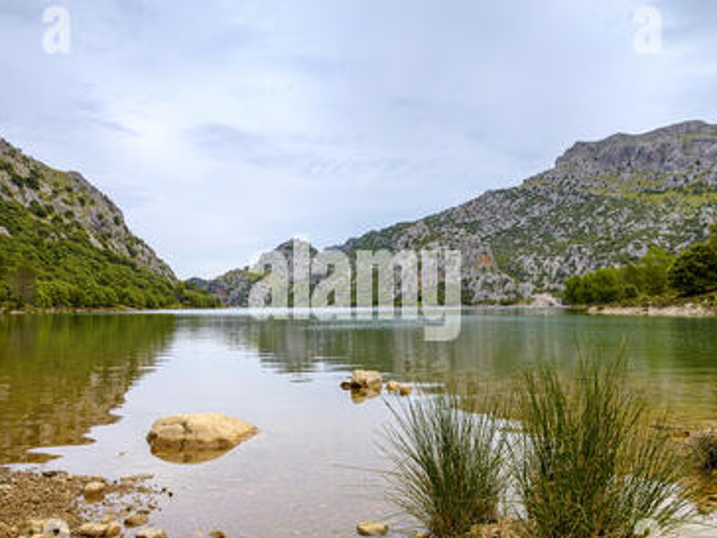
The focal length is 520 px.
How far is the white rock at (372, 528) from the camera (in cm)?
656.6
